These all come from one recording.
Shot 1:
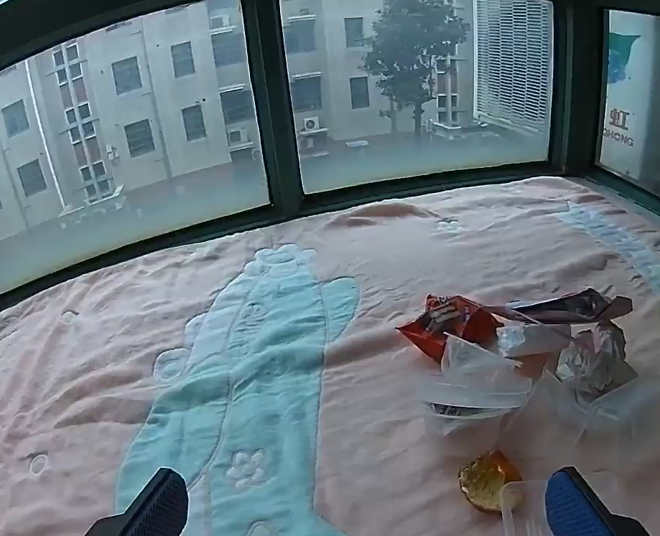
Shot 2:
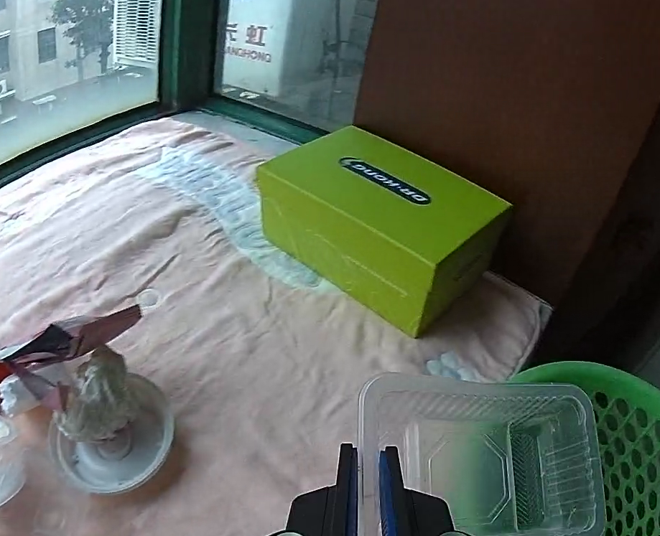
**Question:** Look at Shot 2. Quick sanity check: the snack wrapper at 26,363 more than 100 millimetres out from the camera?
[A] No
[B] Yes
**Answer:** [B]

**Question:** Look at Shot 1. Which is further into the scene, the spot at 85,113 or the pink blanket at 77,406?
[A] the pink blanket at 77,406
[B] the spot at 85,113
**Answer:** [B]

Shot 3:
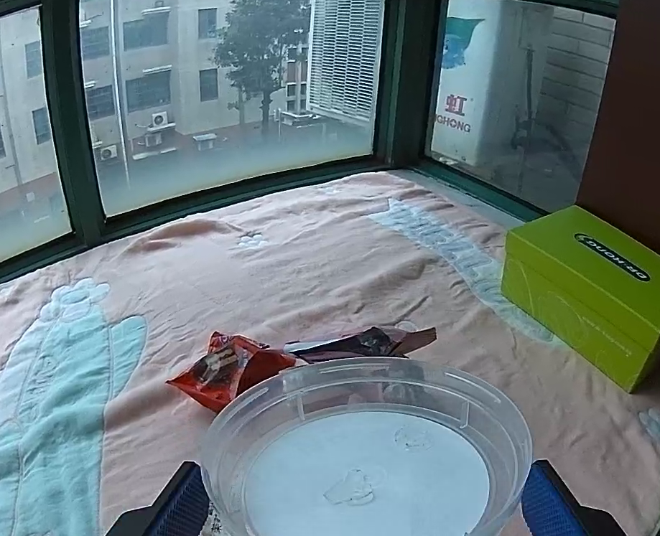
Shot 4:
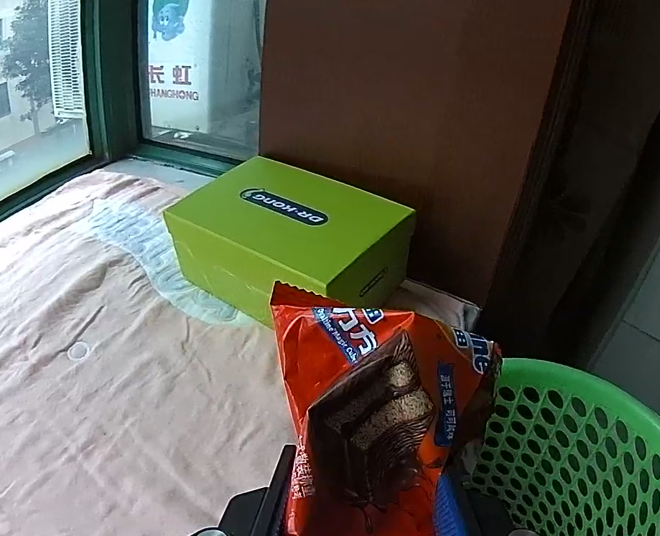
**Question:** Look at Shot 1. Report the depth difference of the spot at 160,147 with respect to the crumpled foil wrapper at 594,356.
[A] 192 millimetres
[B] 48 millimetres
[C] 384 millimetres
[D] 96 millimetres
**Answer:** [C]

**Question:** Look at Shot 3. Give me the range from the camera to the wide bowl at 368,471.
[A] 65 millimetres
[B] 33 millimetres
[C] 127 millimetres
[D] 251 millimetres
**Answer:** [C]

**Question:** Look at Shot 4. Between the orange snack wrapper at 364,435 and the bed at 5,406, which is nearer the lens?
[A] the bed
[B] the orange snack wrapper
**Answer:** [B]

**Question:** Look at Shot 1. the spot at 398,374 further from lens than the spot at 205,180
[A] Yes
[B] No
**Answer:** [B]

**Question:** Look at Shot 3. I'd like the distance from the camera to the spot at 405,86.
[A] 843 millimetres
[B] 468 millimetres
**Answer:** [A]

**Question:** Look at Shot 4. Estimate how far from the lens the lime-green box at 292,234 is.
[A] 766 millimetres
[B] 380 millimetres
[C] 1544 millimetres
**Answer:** [B]

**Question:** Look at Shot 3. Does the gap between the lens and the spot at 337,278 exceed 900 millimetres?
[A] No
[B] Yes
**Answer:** [A]

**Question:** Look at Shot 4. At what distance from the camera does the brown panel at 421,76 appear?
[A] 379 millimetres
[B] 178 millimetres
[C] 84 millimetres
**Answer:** [A]

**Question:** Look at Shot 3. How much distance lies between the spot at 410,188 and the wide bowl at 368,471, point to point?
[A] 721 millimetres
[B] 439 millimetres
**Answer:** [A]

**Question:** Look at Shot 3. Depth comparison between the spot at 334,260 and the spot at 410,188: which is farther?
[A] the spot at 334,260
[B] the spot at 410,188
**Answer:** [B]

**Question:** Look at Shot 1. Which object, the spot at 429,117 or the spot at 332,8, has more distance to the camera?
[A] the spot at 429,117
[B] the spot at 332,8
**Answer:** [A]

